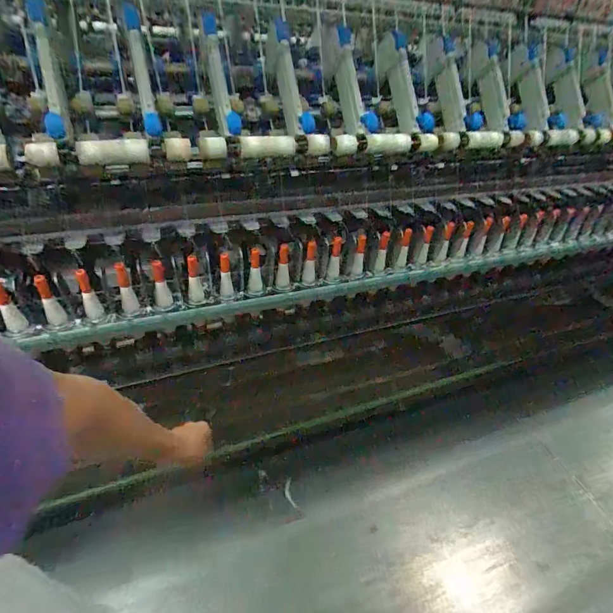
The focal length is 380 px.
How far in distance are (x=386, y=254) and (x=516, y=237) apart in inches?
18.02

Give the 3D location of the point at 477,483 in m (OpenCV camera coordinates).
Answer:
(0.623, 0.643, 1.367)

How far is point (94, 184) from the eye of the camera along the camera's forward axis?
61.9 cm

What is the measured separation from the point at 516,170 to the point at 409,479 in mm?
1063

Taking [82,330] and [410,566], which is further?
[410,566]

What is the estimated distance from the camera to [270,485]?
122.4cm

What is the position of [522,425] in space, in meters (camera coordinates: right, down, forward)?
(0.903, 0.497, 1.574)

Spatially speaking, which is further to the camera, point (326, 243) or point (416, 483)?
point (416, 483)

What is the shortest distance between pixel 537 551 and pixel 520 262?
3.022ft

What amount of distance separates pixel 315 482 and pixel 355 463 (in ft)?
0.512

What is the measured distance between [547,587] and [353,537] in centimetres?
59.0

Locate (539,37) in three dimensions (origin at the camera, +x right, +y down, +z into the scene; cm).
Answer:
(67.2, -77.9, 108.6)

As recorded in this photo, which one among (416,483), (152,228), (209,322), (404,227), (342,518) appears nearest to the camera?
(152,228)

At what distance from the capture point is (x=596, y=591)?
1186 millimetres

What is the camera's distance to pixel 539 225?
1.188 m

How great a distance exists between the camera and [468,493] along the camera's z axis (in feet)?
4.387

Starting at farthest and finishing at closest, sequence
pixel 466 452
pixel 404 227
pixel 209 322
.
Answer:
pixel 466 452
pixel 404 227
pixel 209 322

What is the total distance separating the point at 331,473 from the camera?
4.200 ft

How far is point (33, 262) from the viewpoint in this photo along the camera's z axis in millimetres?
660

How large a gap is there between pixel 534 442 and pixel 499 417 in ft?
0.497

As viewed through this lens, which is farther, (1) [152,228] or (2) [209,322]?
(2) [209,322]

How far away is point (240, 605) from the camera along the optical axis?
3.287 feet

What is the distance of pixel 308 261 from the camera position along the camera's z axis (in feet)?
3.035
